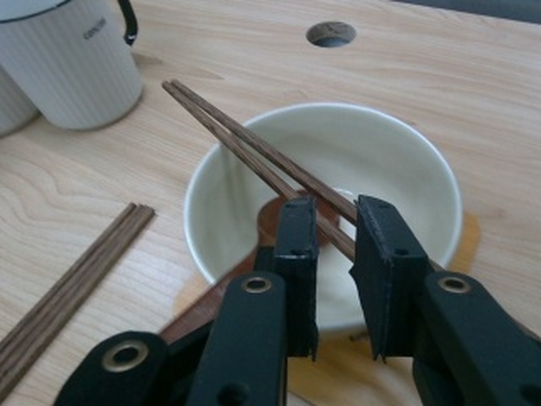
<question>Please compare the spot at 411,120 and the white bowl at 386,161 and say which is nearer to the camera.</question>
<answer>white bowl at 386,161</answer>
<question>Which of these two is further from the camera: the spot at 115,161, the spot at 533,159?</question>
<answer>spot at 115,161</answer>
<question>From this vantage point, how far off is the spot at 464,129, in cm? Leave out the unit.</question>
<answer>26.4</answer>
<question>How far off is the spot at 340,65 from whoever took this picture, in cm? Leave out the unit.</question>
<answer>33.0</answer>
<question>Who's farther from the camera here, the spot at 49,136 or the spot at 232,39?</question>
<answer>spot at 232,39</answer>
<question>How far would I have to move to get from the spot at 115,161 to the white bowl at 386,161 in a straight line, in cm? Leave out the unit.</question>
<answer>20.6</answer>
